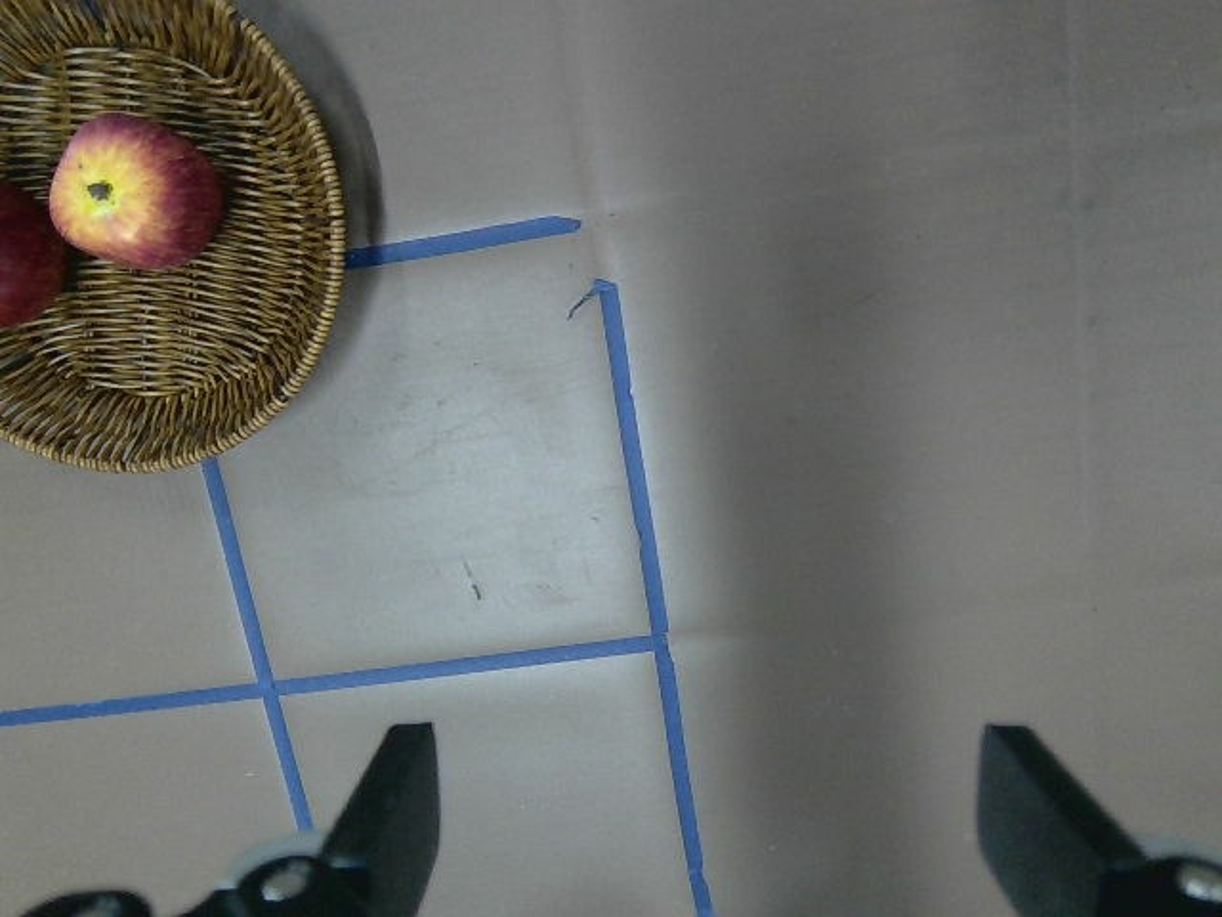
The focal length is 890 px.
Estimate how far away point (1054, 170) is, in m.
0.435
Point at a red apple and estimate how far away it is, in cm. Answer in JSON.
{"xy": [138, 201], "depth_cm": 39.7}
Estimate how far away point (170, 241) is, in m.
0.413
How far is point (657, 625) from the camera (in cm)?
49.8
